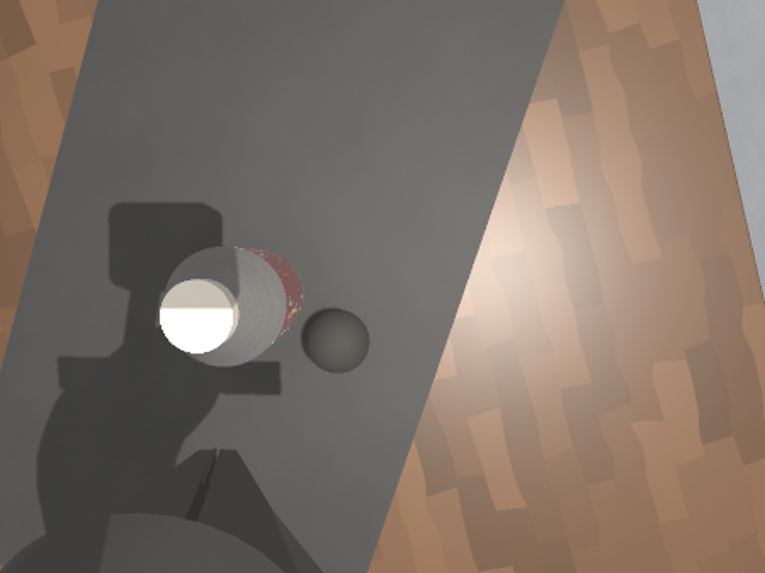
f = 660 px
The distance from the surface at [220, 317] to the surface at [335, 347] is 0.133 m.
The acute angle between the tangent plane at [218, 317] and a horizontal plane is 0 deg.
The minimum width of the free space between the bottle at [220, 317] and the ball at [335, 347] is 0.010 m.
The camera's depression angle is 87 deg.
